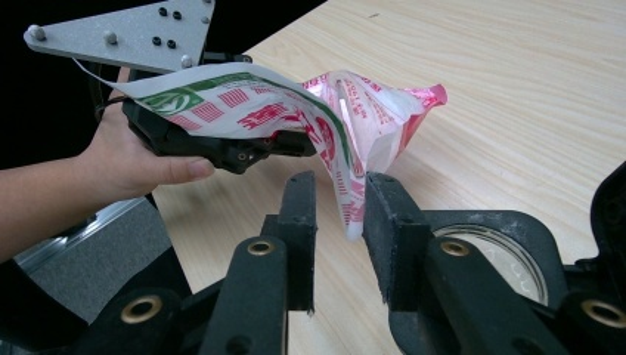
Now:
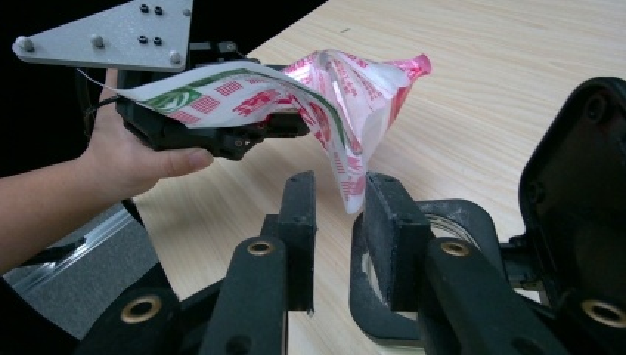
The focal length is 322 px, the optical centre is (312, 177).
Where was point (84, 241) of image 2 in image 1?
[96, 219]
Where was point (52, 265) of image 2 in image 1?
[64, 240]
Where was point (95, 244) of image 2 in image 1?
[106, 222]
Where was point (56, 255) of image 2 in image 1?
[68, 231]
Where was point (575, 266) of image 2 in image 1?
out of view
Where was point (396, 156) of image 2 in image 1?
[428, 153]
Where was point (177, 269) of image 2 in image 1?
[193, 260]
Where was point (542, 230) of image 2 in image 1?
[622, 255]
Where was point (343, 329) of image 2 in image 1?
[368, 337]
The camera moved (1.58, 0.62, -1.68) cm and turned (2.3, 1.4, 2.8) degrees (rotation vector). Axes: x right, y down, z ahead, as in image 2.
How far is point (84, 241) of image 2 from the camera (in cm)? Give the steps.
In image 1: (96, 219)
Lens distortion: small
With the camera's turn undone = (96, 219) rotated by (-2.3, -1.4, -2.8) degrees = (86, 244)
Disparity in y = 244 - 241 = 3 px, too small to triangulate
Estimated depth ≈ 125.9 cm
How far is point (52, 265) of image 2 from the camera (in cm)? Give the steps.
In image 1: (64, 240)
Lens distortion: small
With the camera's turn undone = (64, 240) rotated by (-2.3, -1.4, -2.8) degrees = (53, 268)
Disparity in y = 268 - 265 = 3 px, too small to triangulate
Estimated depth ≈ 122.6 cm
